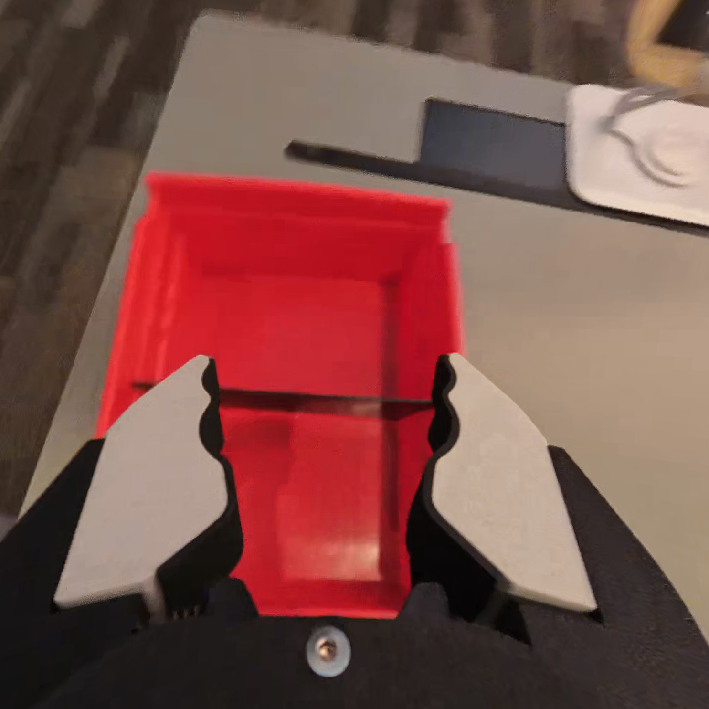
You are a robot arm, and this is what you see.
**Find how much deeper the grey table located at (594, 369) is than the red bin located at (295, 192) in this image.
A: 26cm B: 10cm C: 16cm D: 6cm**
B

**Range to the surface at (81, 12)?
A: 92cm B: 143cm**
B

**How much distance separates the camera from the surface at (142, 366)?
A: 24cm B: 37cm**
A

**For this image, is the camera closer to the surface at (83, 481) or not, when compared with the surface at (697, 362)?
A: No B: Yes**
B

